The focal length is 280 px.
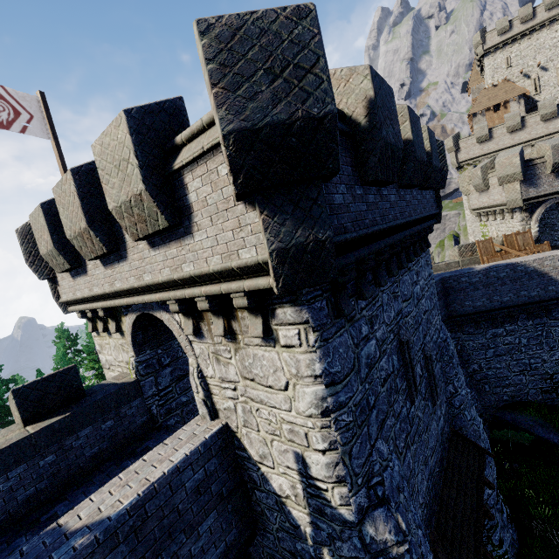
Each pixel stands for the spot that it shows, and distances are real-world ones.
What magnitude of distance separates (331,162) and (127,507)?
608cm

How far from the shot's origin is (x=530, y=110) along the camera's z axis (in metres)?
41.2

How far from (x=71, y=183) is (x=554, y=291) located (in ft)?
75.7

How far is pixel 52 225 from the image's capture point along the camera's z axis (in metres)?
7.46

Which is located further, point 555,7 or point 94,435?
point 555,7

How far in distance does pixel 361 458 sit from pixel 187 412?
21.1ft

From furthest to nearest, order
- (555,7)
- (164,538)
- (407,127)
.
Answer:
(555,7) → (407,127) → (164,538)

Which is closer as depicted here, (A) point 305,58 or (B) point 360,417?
(A) point 305,58

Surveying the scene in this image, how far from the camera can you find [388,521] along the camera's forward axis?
4922 mm

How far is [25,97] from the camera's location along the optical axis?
8961mm

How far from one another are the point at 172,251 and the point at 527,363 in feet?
73.2

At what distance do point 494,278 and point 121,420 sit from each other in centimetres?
1975

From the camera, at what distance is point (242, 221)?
392 centimetres

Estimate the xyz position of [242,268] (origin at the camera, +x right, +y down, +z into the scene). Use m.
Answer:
(-0.55, -0.16, 4.12)

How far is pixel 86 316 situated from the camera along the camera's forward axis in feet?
31.4

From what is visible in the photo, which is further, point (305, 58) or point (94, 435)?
point (94, 435)

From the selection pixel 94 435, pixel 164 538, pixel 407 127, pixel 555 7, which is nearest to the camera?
pixel 164 538

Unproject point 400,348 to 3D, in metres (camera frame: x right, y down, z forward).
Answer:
(3.15, 1.79, 7.28)

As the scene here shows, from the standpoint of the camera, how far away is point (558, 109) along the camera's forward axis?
3078 centimetres

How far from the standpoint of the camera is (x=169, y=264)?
527 cm

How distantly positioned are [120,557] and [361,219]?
666cm

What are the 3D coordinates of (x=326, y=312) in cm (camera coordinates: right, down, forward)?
(76, 53, 456)

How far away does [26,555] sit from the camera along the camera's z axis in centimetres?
405
